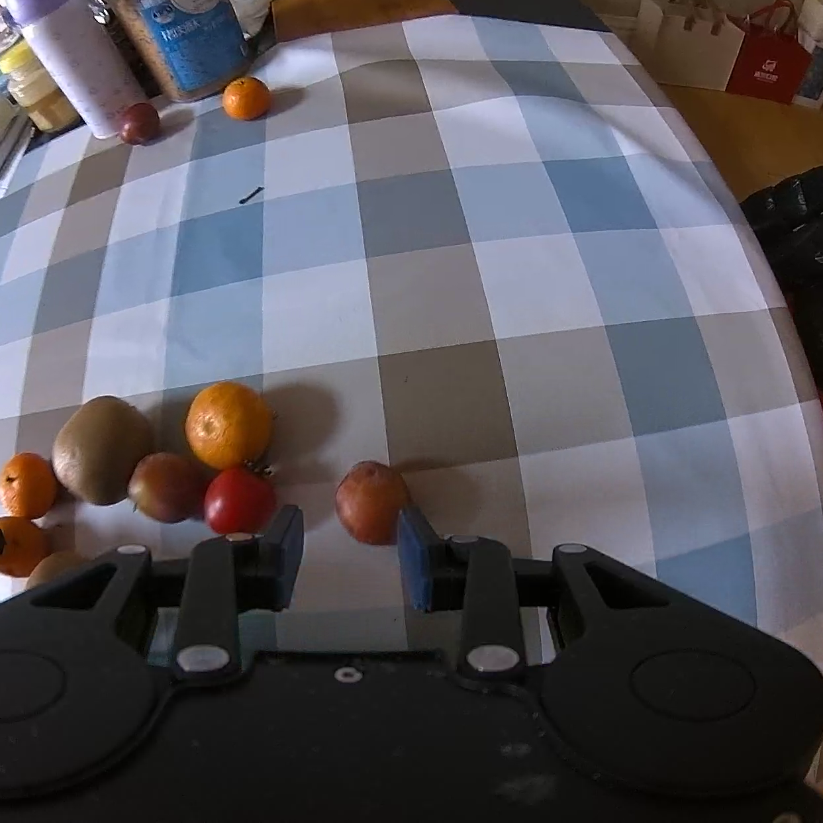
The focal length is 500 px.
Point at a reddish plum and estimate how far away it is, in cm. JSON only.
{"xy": [372, 502], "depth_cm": 20.9}
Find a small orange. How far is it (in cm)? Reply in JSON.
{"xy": [245, 97], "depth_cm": 33.4}
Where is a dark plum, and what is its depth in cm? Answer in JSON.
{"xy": [139, 122], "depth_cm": 35.1}
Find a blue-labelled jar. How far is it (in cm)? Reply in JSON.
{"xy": [185, 29], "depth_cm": 30.5}
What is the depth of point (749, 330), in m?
0.231
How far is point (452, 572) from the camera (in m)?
0.096
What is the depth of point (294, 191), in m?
0.318
